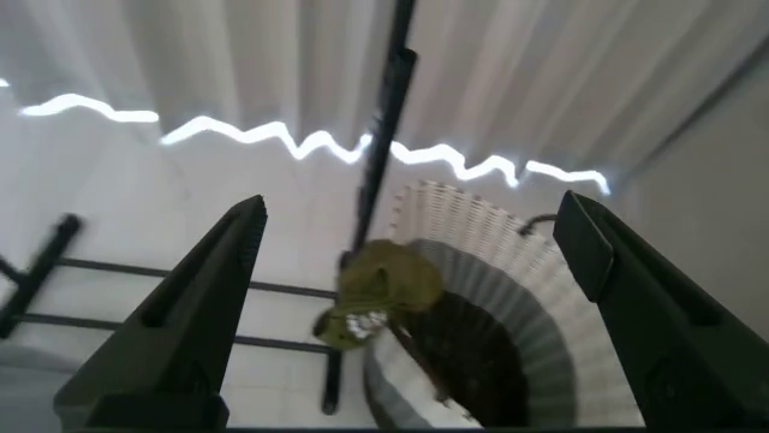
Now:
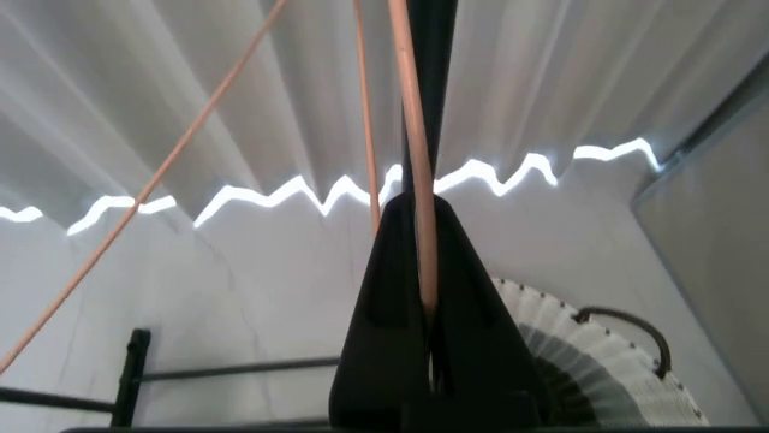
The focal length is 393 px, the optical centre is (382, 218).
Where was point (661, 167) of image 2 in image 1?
[609, 193]
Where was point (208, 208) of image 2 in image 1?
[181, 130]
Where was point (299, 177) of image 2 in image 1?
[281, 121]
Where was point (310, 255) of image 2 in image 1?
[272, 193]
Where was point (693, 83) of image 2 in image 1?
[643, 117]
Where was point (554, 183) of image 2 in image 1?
[513, 185]
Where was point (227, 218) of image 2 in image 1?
[199, 145]
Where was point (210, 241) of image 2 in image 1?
[175, 159]
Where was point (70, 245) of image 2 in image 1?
[21, 125]
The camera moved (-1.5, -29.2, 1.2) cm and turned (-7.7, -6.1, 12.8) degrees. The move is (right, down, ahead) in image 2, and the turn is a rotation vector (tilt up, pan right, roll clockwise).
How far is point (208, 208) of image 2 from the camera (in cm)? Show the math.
Match in image 1: (181, 130)
Lens distortion: small
With the camera's turn undone = (181, 130) rotated by (7.7, 6.1, -12.8) degrees = (206, 121)
Disparity in y = 121 - 208 = -87 px
Pixels from centre = 121 - 218 = -97 px
Depth = (focal length * move down - pixels from centre * move ahead) / disparity = (393 * (-29.2) - (-97) * 1.2) / (-87) = (-11475.6 - (-116.4)) / (-87) = -11359.2 / (-87) = 130.6 cm
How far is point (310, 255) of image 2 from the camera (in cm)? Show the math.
Match in image 1: (272, 193)
Lens distortion: small
With the camera's turn undone = (272, 193) rotated by (7.7, 6.1, -12.8) degrees = (306, 161)
Disparity in y = 161 - 255 = -94 px
Pixels from centre = 161 - 218 = -57 px
Depth = (focal length * move down - pixels from centre * move ahead) / disparity = (393 * (-29.2) - (-57) * 1.2) / (-94) = (-11475.6 - (-68.4)) / (-94) = -11407.2 / (-94) = 121.4 cm
